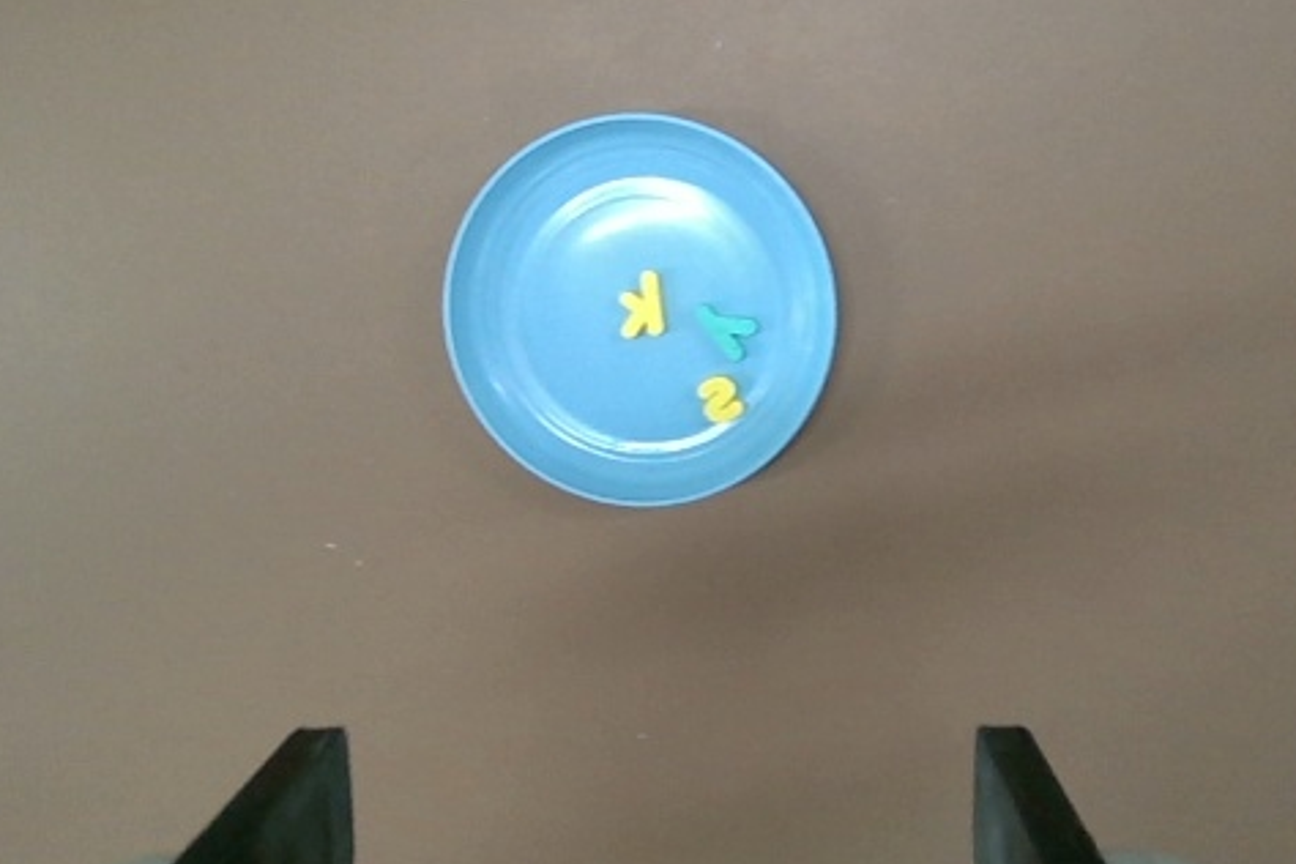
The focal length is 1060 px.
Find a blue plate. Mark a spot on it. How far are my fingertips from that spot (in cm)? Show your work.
Where the fingertips would meet: pixel (666, 751), depth ≈ 16.4 cm
Blue plate: pixel (635, 277), depth ≈ 54.4 cm
Forward = object depth − fingertip depth = 54.4 − 16.4 = 38.0 cm
Right of the fingertips ≈ -4.0 cm
Down from the fingertips ≈ -10.0 cm
Straight-line distance = √(forward² + right² + down²) = √(38.0² + (-4.0)² + (-10.0)²) = 39.5 cm
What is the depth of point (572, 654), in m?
0.582
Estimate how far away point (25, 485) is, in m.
0.590
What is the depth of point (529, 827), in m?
0.599
